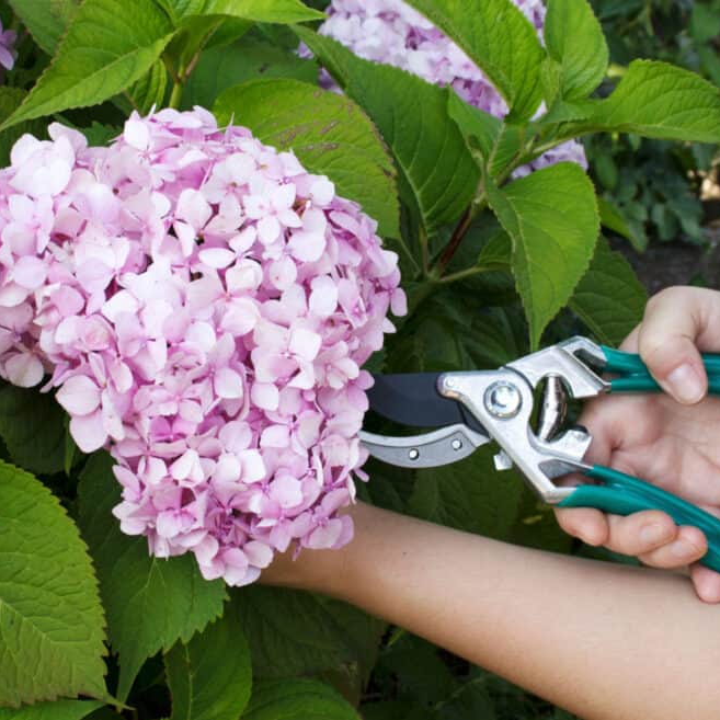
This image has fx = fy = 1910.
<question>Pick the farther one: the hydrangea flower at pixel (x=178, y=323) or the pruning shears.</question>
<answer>The pruning shears.</answer>
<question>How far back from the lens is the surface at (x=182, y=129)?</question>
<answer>About 0.779 meters.</answer>
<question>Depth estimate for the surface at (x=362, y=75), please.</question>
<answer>About 0.915 meters.</answer>
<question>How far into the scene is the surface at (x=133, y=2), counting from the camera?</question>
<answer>About 0.813 meters.</answer>
